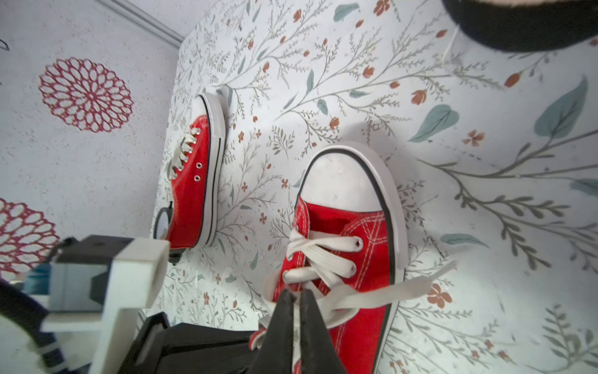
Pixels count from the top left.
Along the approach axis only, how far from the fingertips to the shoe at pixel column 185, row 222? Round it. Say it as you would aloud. nineteen centimetres
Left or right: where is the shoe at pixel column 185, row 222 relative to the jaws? left
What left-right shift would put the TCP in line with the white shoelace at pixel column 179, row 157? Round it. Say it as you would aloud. nineteen centimetres left
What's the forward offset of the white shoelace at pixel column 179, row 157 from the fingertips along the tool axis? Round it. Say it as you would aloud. twenty-five centimetres
